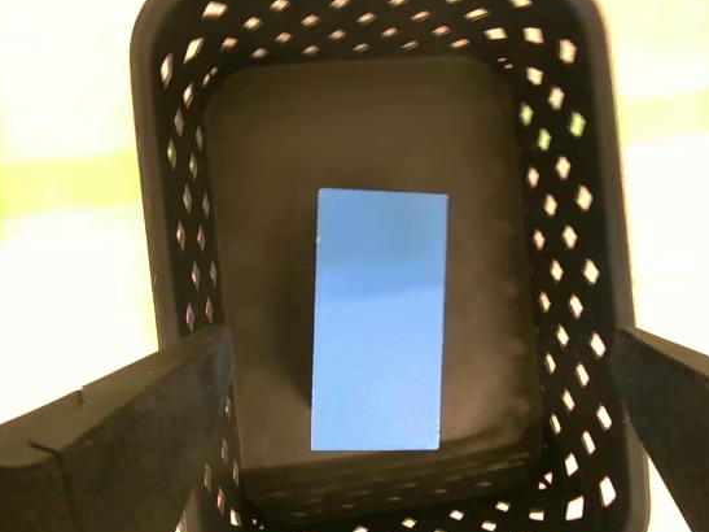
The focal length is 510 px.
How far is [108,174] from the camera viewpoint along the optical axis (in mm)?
191

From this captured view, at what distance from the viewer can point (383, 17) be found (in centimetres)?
16.9

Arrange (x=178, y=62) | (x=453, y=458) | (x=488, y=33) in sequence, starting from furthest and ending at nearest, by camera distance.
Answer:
1. (x=453, y=458)
2. (x=488, y=33)
3. (x=178, y=62)

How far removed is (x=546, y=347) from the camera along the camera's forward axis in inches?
7.74

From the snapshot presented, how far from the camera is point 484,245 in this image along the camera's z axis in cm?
20.3

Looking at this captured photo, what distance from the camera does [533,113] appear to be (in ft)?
0.619

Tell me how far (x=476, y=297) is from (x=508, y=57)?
3.69 inches

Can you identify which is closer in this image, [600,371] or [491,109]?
[600,371]

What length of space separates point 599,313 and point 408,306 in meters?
0.063

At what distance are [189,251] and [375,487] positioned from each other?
11.7 centimetres

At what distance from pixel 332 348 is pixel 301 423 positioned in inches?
2.33

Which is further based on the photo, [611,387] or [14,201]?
[14,201]

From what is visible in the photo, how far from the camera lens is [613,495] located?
15.9 cm

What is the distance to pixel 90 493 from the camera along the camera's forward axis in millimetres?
63

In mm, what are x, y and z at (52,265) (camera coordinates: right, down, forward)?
(-111, 0, 190)

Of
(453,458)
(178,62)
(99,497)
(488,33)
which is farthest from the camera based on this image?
(453,458)

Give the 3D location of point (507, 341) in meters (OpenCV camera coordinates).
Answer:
(0.062, 0.031, 0.204)

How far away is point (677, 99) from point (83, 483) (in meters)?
0.248

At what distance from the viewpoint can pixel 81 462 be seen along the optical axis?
62mm

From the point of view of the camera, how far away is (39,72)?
0.616 ft

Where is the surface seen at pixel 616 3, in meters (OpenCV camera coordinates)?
(0.111, -0.111, 0.208)

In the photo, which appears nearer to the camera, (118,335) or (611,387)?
(611,387)

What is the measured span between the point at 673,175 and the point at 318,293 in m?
0.167
